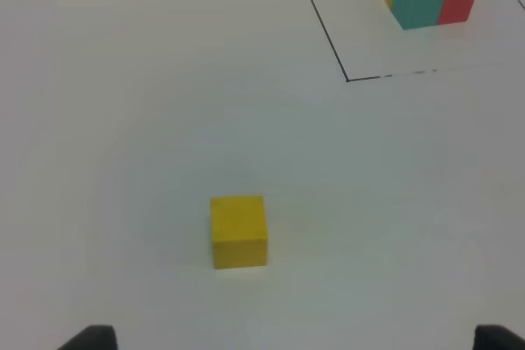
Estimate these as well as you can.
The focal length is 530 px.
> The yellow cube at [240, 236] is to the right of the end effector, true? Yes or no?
No.
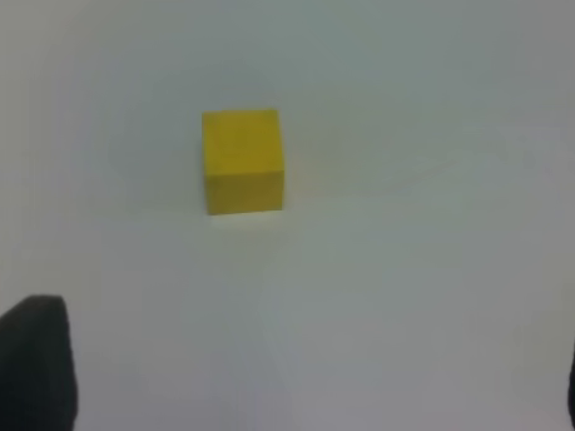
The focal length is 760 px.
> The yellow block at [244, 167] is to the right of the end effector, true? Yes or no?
No.
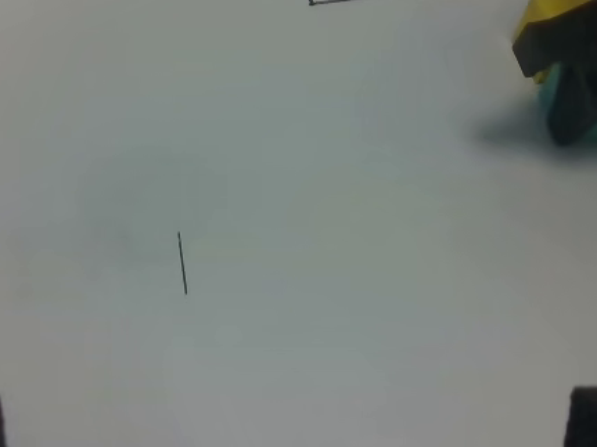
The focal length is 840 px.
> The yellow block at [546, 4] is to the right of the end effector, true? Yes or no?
Yes.
